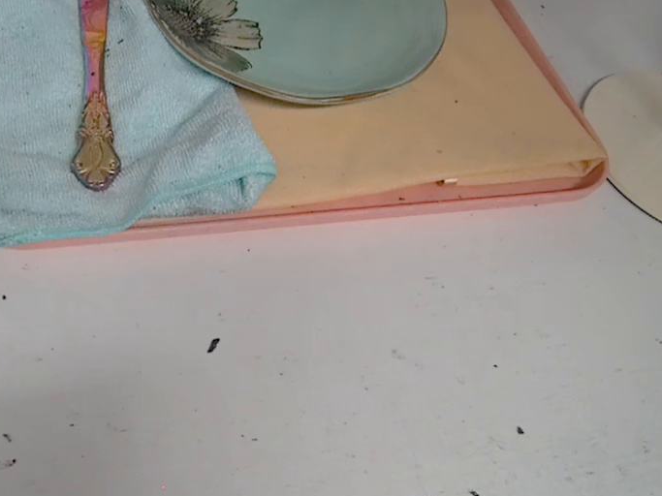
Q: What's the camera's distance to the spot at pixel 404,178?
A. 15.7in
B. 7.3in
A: A.
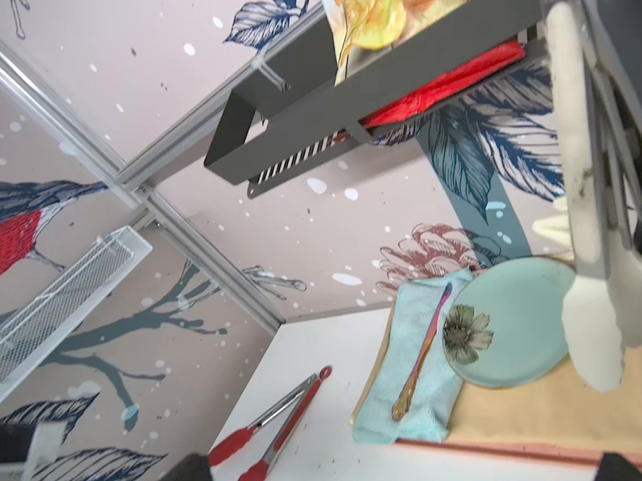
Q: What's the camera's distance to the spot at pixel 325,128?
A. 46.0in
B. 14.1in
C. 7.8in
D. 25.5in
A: B.
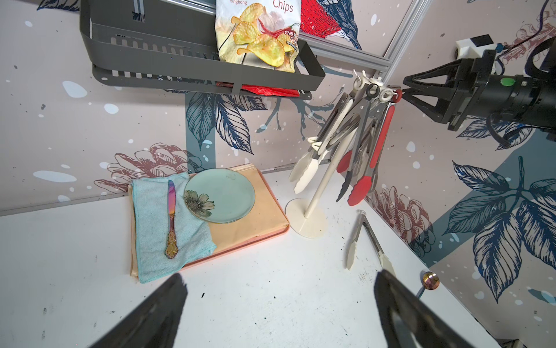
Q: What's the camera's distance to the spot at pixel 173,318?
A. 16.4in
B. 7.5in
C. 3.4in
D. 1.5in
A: C.
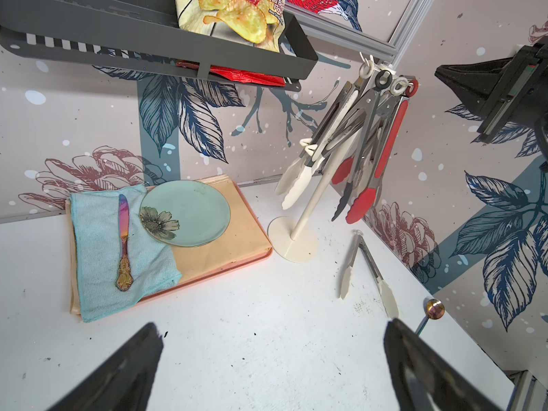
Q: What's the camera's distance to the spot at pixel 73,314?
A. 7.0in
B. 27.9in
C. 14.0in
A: C.
